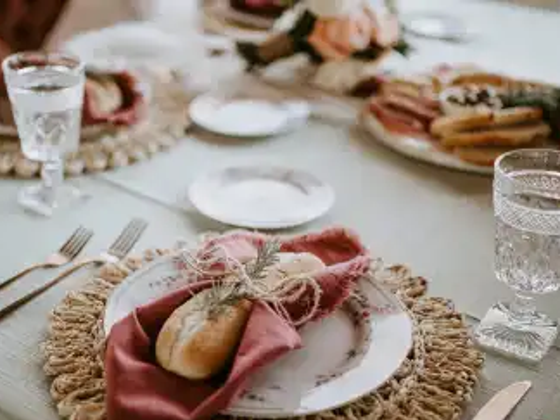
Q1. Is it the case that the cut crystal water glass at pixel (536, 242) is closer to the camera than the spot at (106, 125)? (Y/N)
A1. Y.

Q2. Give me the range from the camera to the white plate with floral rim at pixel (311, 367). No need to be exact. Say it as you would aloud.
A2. One hundred seven centimetres.

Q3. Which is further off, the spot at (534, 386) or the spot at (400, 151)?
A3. The spot at (400, 151).

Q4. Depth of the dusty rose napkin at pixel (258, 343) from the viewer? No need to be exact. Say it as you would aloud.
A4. One hundred two centimetres.

